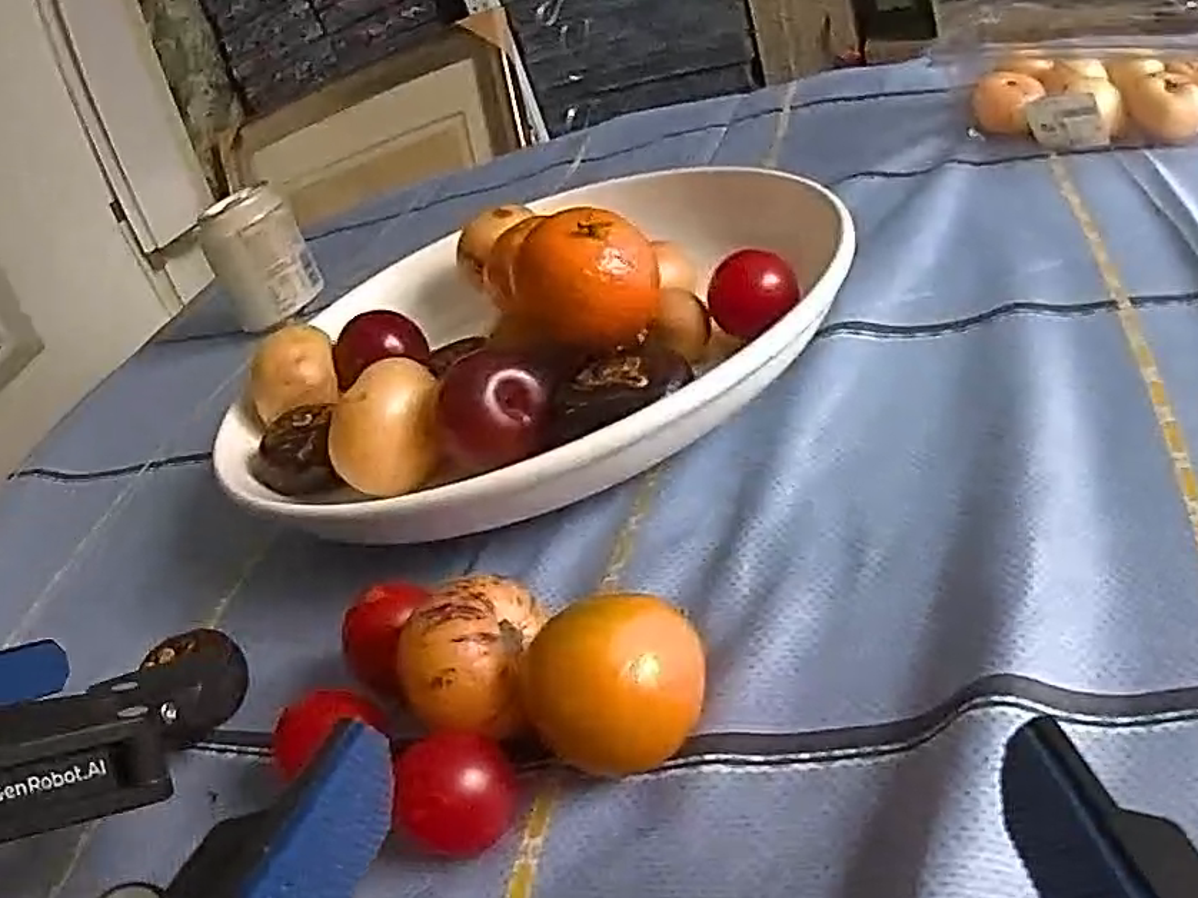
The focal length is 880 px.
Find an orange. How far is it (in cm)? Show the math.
Pixel: (615, 669)
Edges: (521, 684), (704, 684)
Size in the image = 704 − 521 = 183 px
True size ≈ 3.7 cm
Depth = focal length × true size / size in the image = 880 × 3.7 / 183 = 17.8 cm
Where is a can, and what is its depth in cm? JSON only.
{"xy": [249, 238], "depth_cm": 48.7}
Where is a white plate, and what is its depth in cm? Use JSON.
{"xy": [709, 212], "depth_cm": 38.2}
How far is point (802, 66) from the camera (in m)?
1.285
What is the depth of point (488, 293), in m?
0.365
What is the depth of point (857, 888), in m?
0.148
